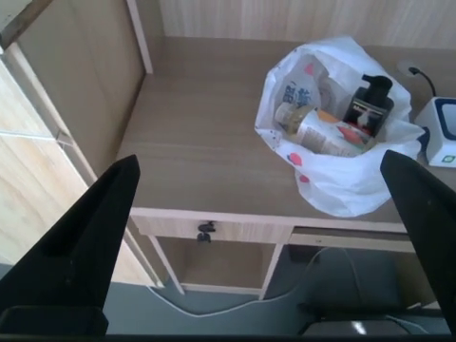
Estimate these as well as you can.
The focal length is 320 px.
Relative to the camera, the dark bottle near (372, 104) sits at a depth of 50 centimeters.
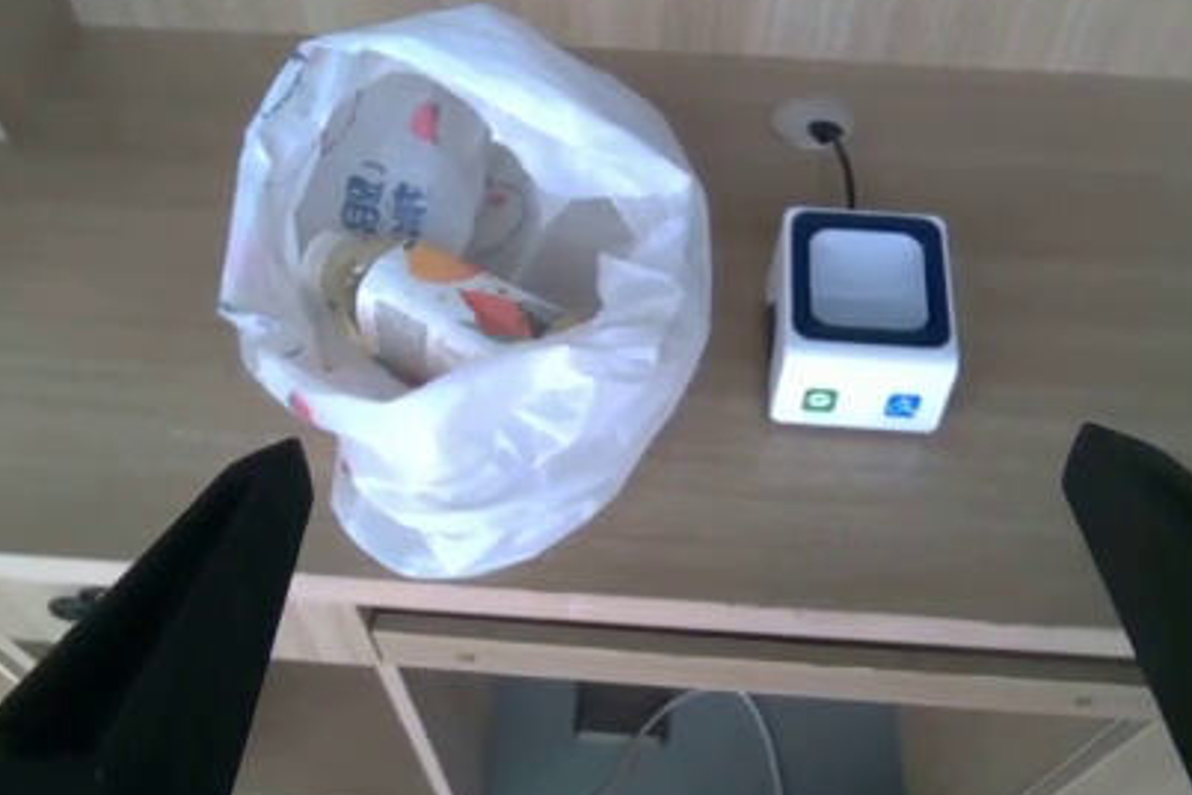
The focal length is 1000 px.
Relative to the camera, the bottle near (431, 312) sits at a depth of 52 centimeters.
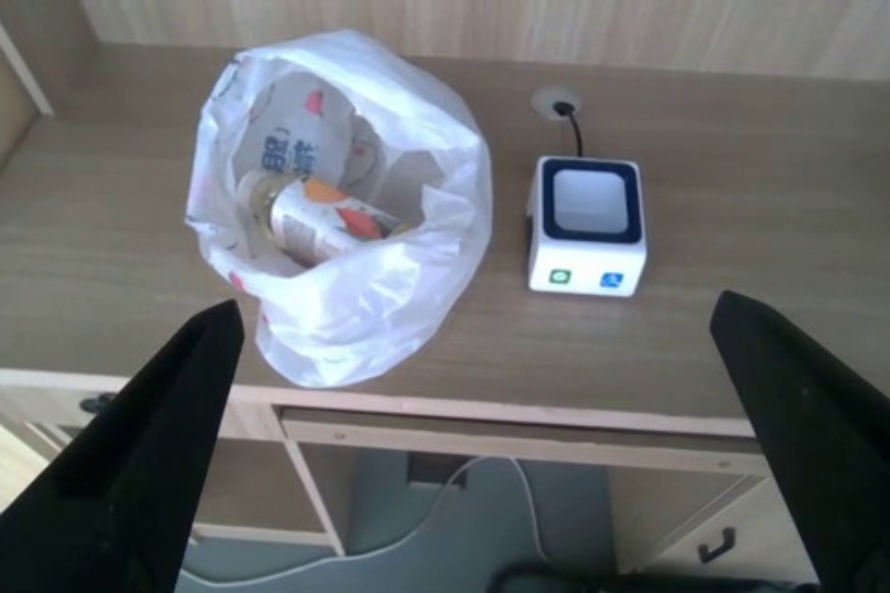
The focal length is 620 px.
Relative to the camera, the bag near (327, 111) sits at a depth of 61 centimeters.
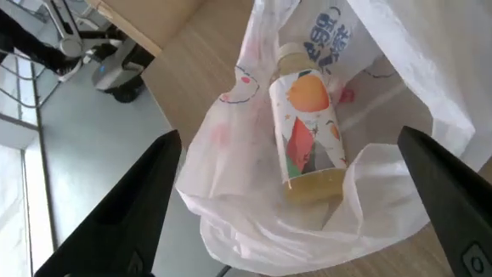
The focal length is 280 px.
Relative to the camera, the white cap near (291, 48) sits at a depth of 31 centimeters.
